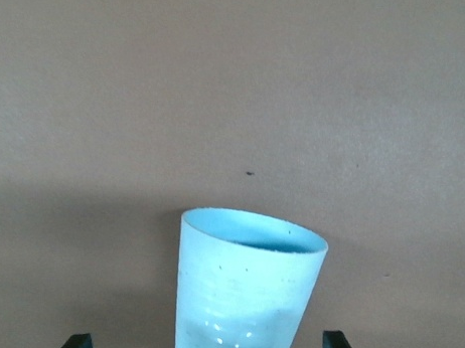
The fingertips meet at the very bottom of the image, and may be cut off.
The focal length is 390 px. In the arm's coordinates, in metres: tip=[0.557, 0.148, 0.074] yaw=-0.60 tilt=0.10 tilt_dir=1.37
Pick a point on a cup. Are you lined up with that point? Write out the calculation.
Cup: at (247, 303)
Going straight down, the gripper lands at: (210, 330)
Error right in the image ≈ 0.016 m
Error up in the image ≈ 0.014 m
Image right, in the arm's axes = (cos(yaw), sin(yaw)) = (cos(-0.60), sin(-0.60)) = (0.825, -0.565)
Image up, in the arm's axes = (-sin(yaw), cos(yaw)) = (0.565, 0.825)
Move = error right × image right + error up × image up = 0.016 × (0.825, -0.565) + 0.014 × (0.565, 0.825) = (0.021, 0.003) m
New position = tip + move = (0.557, 0.148) + (0.021, 0.003) = (0.578, 0.151) m
Length of the move = √(0.021² + 0.003²) = 0.021 m
Lined up (within 0.02 m)? 0.021 ≥ 0.02, so no
